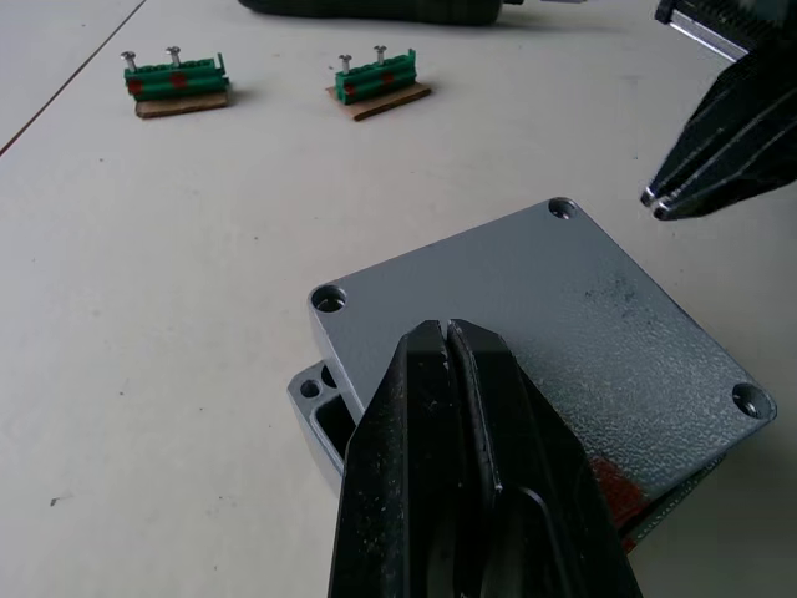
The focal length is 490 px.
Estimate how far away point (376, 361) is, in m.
0.109
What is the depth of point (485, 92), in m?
0.271
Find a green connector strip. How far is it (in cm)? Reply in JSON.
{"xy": [375, 80], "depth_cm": 25.2}
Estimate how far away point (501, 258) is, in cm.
12.8
